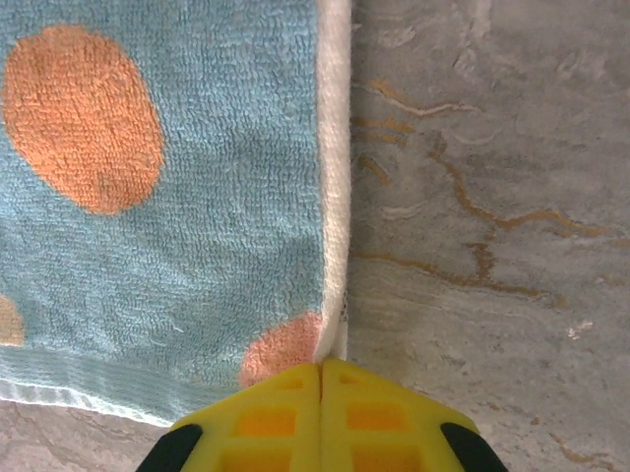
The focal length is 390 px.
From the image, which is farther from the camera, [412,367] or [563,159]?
[412,367]

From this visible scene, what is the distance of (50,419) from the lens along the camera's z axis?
14.4cm

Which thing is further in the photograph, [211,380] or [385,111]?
[211,380]

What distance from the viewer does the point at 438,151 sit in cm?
8.0

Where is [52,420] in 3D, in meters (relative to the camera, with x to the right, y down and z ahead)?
(-0.100, 0.070, 0.144)

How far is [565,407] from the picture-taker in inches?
3.39

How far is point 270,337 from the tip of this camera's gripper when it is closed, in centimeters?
1.7

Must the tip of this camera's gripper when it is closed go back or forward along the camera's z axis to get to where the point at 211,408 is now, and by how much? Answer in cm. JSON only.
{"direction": "back", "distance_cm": 2.4}

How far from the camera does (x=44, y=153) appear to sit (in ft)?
0.328

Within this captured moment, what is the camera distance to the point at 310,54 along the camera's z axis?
0.078 meters

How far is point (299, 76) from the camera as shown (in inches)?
3.13

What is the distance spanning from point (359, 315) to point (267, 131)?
0.160 feet

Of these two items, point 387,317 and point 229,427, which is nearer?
point 229,427

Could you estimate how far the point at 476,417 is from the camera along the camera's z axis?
9.3cm

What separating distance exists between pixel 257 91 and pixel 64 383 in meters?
0.117

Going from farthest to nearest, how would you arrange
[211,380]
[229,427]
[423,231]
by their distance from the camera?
[211,380], [423,231], [229,427]

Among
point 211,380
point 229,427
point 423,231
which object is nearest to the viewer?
point 229,427

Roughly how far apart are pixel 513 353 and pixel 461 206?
3.6 centimetres

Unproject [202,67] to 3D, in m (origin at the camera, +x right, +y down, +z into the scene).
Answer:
(-0.025, -0.037, 0.084)

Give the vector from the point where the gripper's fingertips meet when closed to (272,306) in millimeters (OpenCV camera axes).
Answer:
(-12, -18, 2)

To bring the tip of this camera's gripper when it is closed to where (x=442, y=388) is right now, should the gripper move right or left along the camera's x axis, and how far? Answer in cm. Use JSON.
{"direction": "right", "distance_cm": 3.0}

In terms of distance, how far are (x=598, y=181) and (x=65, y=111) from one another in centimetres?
12.0

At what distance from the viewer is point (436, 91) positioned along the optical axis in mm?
77

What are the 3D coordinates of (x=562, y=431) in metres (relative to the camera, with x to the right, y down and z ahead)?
(0.057, 0.045, 0.088)

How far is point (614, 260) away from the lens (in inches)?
2.98

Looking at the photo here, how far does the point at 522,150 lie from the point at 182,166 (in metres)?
0.074

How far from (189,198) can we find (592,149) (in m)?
0.086
